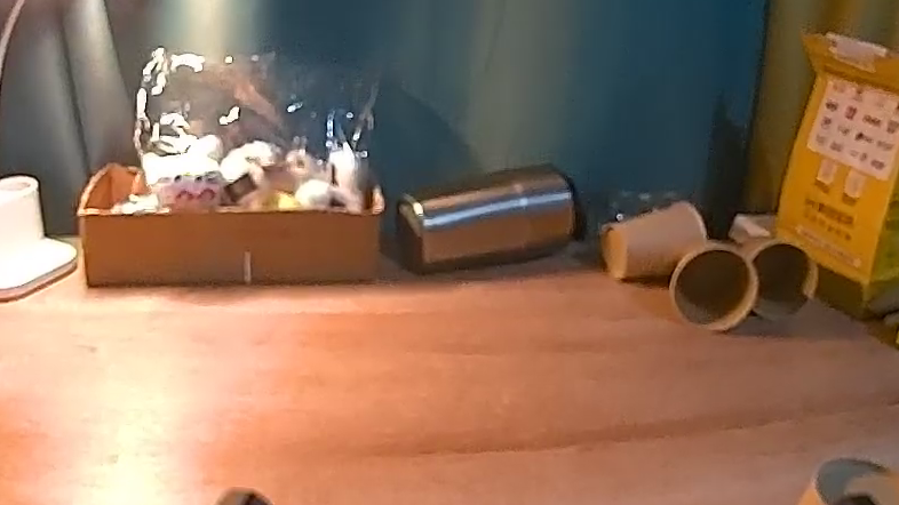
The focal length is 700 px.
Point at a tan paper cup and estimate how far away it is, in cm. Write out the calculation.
Position in the image: (715, 281)
Opposite edges: (670, 287), (756, 287)
Apparent size = 756 - 670 = 86 px
Real size ≈ 7.6 cm
Depth = focal length * real size / apparent size = 700 * 7.6 / 86 = 61.9 cm
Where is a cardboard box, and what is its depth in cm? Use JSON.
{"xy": [225, 246], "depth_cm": 52.0}
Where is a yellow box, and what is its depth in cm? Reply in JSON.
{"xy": [861, 162], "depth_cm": 61.4}
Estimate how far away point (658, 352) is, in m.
0.539
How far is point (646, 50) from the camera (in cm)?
68.5
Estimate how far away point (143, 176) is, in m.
0.474
